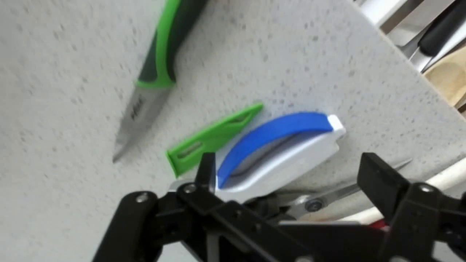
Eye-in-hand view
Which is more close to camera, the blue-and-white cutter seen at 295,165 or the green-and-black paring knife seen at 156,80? The green-and-black paring knife.
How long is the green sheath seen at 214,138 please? 0.096 m.
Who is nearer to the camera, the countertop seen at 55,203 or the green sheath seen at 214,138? The green sheath.
